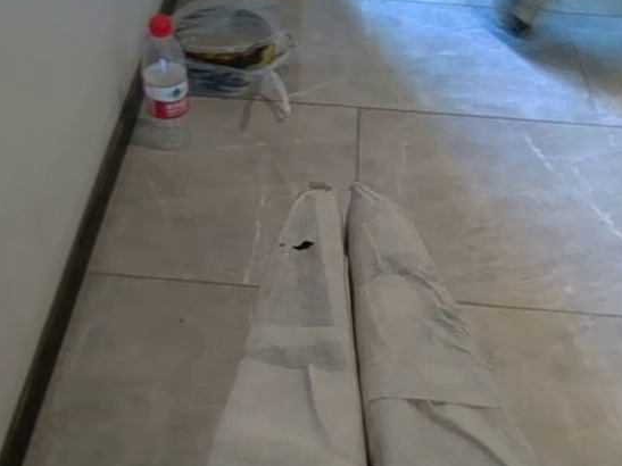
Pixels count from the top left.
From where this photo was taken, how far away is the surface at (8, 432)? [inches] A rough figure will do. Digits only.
30
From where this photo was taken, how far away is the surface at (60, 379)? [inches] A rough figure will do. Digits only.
34
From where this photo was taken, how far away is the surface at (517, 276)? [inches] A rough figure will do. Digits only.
40
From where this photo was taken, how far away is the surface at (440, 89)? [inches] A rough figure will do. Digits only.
52
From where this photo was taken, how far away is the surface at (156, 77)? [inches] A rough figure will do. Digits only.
43
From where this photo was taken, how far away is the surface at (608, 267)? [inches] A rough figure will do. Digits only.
41
